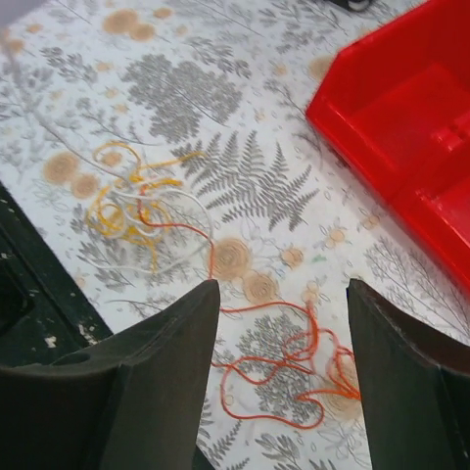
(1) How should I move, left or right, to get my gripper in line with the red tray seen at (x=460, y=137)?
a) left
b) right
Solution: b
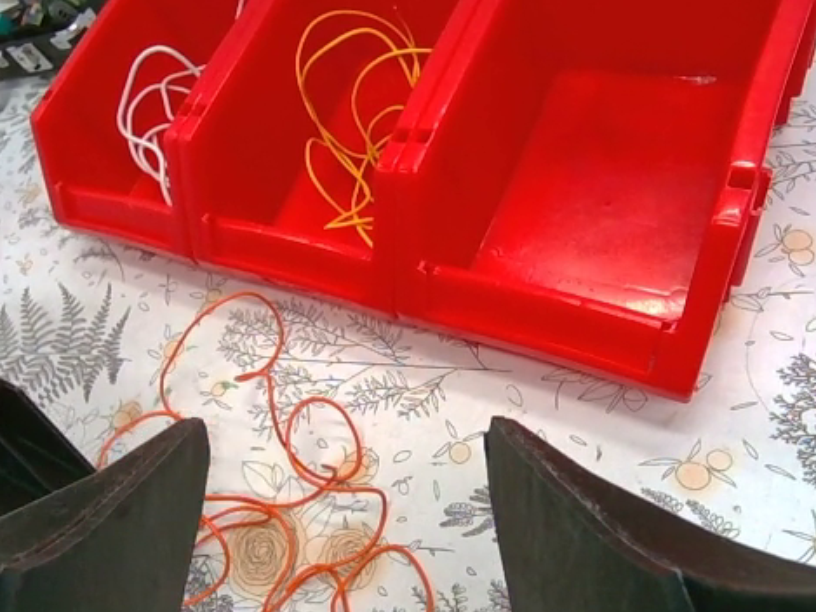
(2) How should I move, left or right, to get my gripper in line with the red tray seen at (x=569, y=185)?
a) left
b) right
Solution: b
